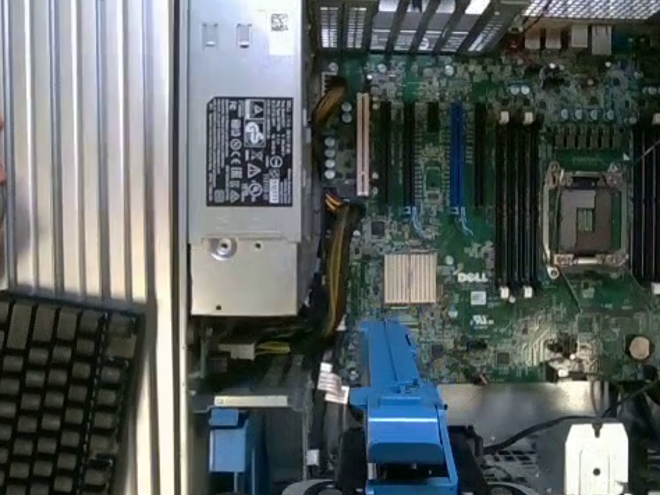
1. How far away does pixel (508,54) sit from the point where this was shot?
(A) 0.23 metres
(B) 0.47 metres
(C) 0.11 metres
(B) 0.47 metres
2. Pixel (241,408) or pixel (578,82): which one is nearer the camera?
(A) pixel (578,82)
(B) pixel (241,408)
(B) pixel (241,408)
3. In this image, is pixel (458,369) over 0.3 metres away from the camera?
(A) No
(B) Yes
(B) Yes
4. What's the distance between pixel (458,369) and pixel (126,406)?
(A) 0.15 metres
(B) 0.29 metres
(B) 0.29 metres
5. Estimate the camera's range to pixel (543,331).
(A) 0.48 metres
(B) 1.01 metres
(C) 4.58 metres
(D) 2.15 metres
(A) 0.48 metres
